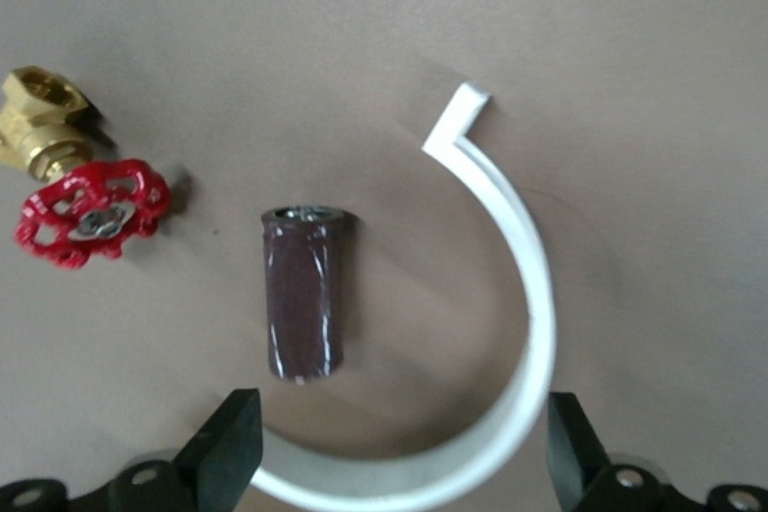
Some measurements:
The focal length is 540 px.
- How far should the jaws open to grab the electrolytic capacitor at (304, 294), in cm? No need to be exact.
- roughly 3 cm
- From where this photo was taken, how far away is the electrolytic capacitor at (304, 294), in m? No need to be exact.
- Depth: 0.20 m.
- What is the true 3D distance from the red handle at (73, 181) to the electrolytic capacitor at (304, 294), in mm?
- The distance is about 85 mm.
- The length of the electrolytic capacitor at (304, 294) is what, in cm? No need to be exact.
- 7 cm, roughly.
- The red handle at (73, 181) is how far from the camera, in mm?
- The depth is 179 mm.
